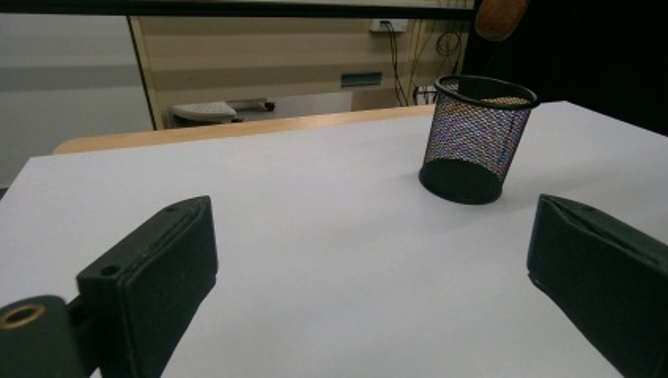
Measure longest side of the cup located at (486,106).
12.6 cm
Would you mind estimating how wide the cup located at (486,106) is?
7.4 cm
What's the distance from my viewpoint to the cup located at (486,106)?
27.0 cm
